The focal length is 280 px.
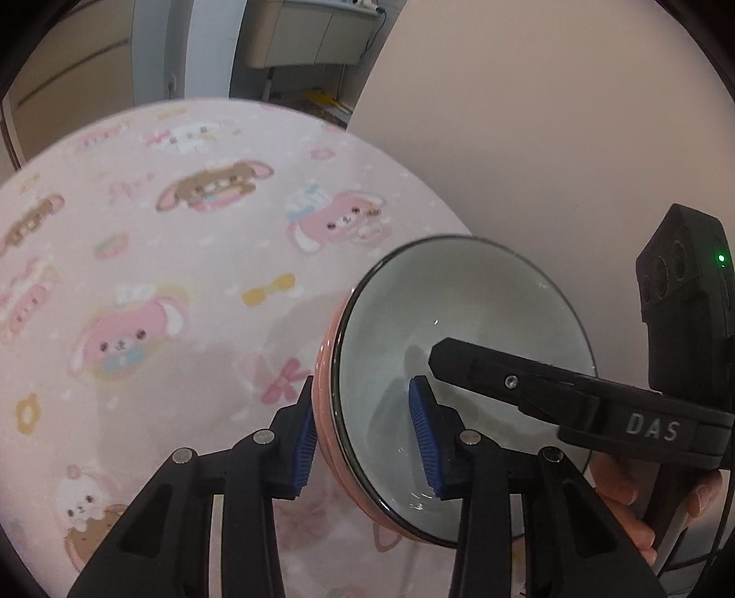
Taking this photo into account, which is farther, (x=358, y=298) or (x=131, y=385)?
(x=131, y=385)

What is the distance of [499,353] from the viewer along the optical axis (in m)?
0.10

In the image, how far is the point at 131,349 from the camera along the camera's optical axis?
11.5cm

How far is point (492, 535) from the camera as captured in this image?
1.57 inches

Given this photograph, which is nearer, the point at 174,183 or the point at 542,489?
the point at 542,489

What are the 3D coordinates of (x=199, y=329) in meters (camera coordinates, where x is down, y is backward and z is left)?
(0.010, -0.137, 0.093)

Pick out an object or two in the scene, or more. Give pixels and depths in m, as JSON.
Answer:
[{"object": "pink bowl", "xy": [327, 368], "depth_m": 0.077}, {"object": "grey bowl", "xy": [483, 299], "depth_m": 0.122}]

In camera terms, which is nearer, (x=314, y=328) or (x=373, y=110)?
(x=314, y=328)

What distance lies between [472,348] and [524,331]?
1.70 inches

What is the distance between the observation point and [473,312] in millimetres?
123

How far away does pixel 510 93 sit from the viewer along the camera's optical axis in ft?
0.76

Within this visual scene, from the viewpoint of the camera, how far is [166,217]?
0.15 meters

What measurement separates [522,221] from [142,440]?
438mm

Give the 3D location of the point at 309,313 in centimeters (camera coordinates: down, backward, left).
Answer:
(0.2, -16.5, 3.4)

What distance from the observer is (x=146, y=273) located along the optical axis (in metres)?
0.14

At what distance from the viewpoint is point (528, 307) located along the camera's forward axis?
11.9 centimetres

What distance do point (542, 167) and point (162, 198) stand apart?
39.4 centimetres

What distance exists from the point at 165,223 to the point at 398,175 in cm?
21.6
